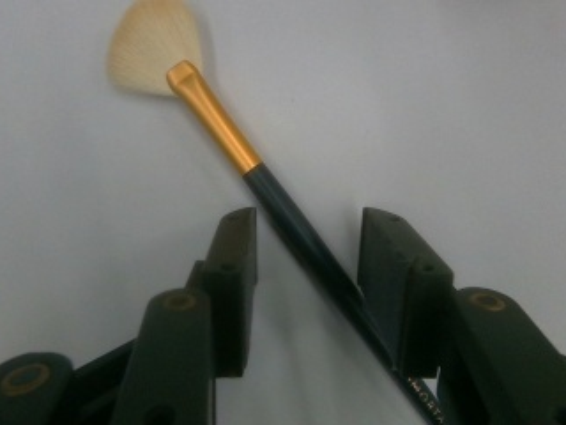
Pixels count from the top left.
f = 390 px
Input: How far from the fan brush @ (214, 114) is the spot at pixel (453, 75)?
[A] 0.009 meters [B] 0.037 meters [C] 0.073 meters [D] 0.018 meters
Output: C
Input: How far from the spot at pixel (161, 218) is the spot at pixel (483, 215)?
[A] 0.210 meters [B] 0.141 meters [C] 0.312 meters [D] 0.095 meters
Output: D
Input: How far from the spot at pixel (76, 247) is the spot at pixel (335, 139)?
[A] 0.079 meters [B] 0.038 meters
Output: A
Input: How far from the spot at pixel (66, 177) is the spot at pixel (510, 22)?
[A] 0.290 meters [B] 0.140 meters
Output: B
Input: From this vantage point, how far off is the spot at pixel (76, 247)?
[A] 0.181 meters [B] 0.105 meters
Output: B
